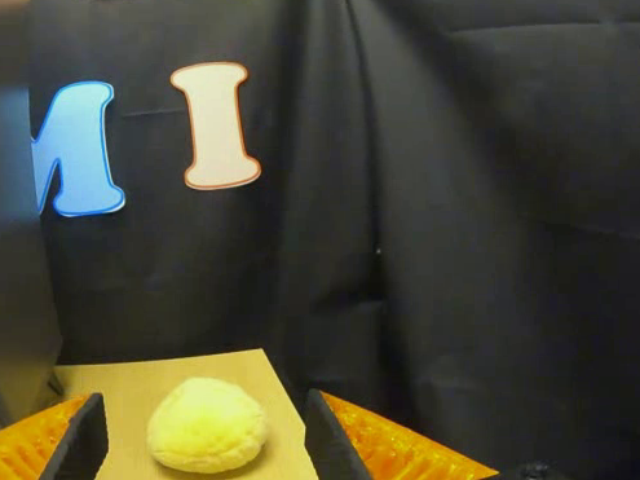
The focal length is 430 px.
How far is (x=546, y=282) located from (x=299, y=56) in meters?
0.738

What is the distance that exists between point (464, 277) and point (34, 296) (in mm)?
767

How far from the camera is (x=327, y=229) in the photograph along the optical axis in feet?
3.013

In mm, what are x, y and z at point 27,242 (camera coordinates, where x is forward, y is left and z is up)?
(515, 437, -7)

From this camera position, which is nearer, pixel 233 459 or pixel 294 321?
pixel 233 459

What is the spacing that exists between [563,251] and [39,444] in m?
0.775

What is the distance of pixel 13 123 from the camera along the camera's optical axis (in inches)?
18.29

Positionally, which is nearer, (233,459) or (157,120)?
(233,459)

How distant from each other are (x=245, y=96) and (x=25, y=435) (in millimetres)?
857

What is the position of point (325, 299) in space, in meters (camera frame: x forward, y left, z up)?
(0.948, -0.015, -0.154)

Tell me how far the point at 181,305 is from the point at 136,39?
0.672m

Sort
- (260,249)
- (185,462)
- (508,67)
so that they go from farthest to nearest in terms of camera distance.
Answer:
(260,249), (508,67), (185,462)

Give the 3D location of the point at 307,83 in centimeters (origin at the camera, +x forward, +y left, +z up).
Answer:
(86.2, 1.3, 38.9)

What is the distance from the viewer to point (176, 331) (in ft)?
2.811

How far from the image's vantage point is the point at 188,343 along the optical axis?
2.868ft

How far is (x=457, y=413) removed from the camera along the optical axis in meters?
0.794

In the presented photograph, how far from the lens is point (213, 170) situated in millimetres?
827

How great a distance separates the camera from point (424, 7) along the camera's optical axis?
0.726 meters

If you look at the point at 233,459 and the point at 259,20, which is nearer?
the point at 233,459

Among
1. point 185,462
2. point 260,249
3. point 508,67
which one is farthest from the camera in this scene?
point 260,249

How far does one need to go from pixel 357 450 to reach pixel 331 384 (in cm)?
94.5

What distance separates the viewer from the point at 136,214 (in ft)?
2.533

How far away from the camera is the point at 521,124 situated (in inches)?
26.19
